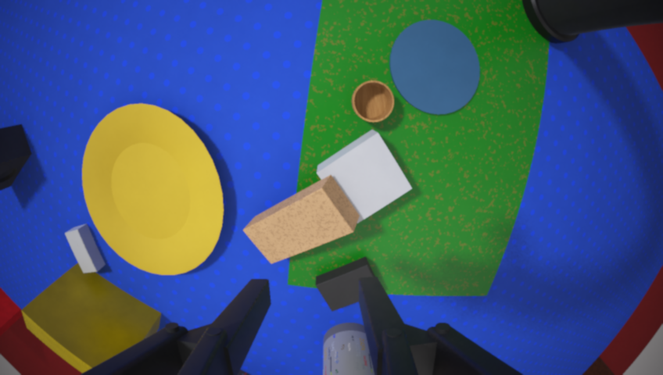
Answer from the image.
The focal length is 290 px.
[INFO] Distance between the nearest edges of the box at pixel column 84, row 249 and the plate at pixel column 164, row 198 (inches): 1.3
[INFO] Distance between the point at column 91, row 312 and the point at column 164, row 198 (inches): 7.8
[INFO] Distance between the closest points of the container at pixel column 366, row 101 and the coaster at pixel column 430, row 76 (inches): 0.5
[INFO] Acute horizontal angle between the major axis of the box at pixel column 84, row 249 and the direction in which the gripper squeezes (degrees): 79
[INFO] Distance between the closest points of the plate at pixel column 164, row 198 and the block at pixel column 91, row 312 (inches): 3.0
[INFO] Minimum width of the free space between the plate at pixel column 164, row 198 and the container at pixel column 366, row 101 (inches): 5.6
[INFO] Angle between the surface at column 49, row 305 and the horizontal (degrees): 90
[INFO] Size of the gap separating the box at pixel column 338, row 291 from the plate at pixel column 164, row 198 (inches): 4.5
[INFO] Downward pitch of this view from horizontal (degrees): 74
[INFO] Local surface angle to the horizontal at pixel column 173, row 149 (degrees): 21
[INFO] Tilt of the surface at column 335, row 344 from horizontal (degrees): 90
